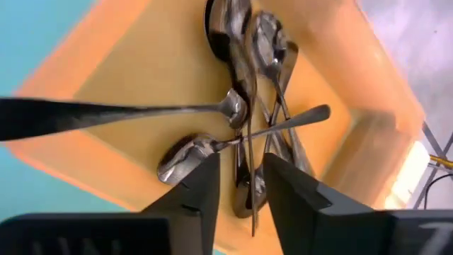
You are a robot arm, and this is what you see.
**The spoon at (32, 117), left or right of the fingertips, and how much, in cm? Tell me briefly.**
Looks like 9.1 cm to the left.

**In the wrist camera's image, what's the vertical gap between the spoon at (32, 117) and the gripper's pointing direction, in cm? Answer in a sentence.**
Go 2.6 cm up.

